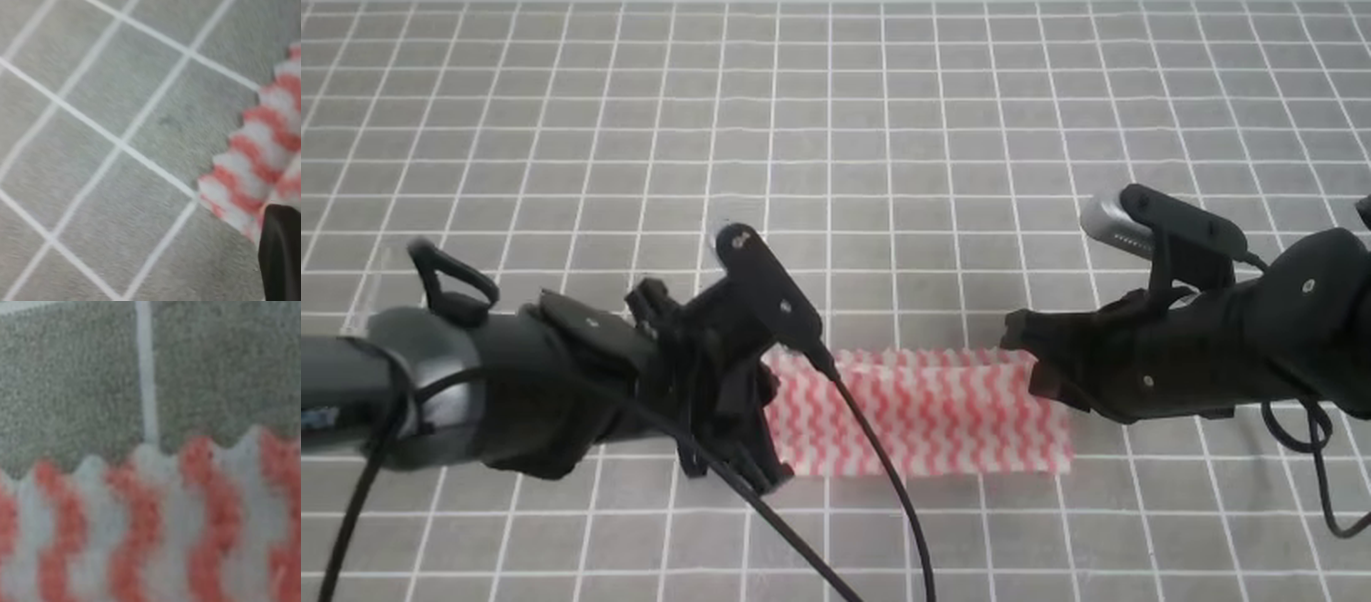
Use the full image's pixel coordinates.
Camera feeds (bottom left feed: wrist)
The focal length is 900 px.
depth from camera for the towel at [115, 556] ~16.4 centimeters
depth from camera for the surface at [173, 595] ~16.0 centimeters
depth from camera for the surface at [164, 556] ~16.2 centimeters
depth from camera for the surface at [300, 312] ~16.2 centimeters
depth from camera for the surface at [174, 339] ~16.9 centimeters
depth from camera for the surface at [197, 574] ~15.9 centimeters
